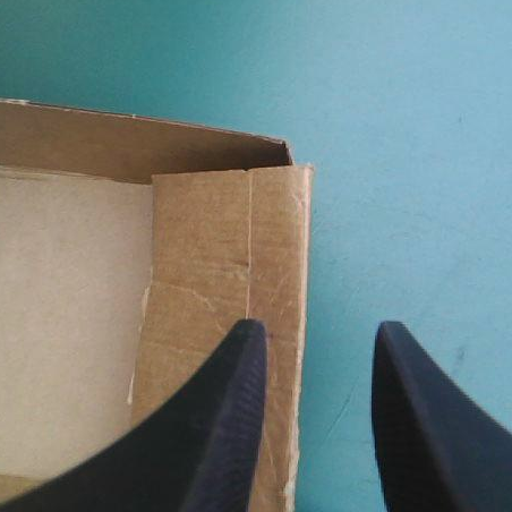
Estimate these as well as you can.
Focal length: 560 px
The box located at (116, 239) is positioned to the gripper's left.
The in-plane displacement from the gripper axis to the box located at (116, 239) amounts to 107 millimeters left and 46 millimeters down.
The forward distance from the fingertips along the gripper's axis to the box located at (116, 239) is 172 millimeters.
